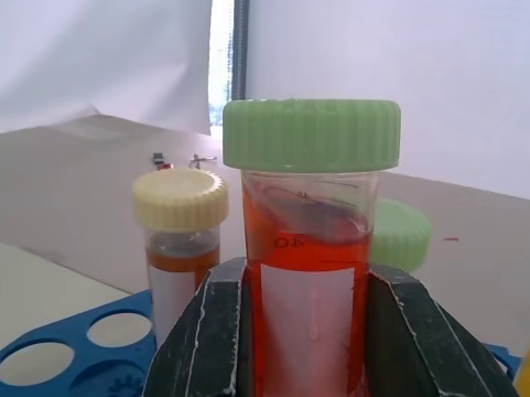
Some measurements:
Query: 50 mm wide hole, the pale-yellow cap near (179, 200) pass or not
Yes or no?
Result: Yes.
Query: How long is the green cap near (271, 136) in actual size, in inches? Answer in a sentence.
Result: The longest side of the green cap near (271, 136) is approximately 1.2 in.
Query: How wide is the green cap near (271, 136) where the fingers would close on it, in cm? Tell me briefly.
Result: The green cap near (271, 136) has a width of 1.2 cm.
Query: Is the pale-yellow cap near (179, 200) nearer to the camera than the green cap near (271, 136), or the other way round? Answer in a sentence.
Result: Between the green cap near (271, 136) and the pale-yellow cap near (179, 200), the one more in the foreground is the green cap.
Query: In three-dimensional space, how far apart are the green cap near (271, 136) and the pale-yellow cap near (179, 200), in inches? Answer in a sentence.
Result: Between the green cap near (271, 136) and the pale-yellow cap near (179, 200), the distance is 2.8 in.
